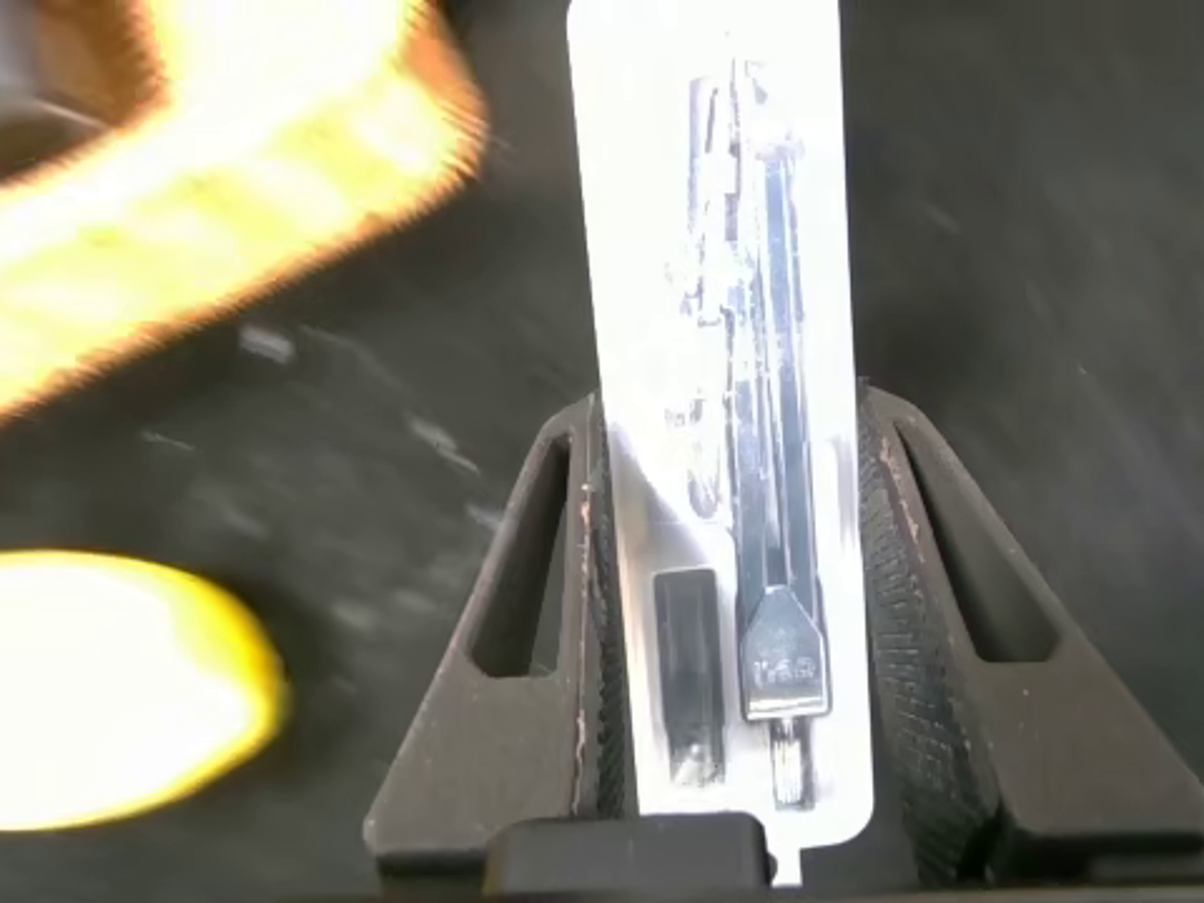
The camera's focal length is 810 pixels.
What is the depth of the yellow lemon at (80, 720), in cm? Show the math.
True span ≈ 6.0 cm
Edges: (80, 555), (80, 823)
Span in pixels = 823 - 555 = 268 px
Distance from the camera = focal length * true span / span in pixels = 810 * 6.0 / 268 = 18.1 cm
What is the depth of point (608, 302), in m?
0.110
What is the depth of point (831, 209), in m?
0.109
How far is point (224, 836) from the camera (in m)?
0.222
